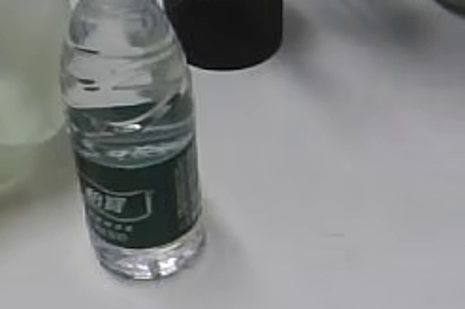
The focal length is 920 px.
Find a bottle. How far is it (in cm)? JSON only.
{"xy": [127, 81], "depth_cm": 39.3}
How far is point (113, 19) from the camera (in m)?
0.381
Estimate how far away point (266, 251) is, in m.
0.492
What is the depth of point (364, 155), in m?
0.544
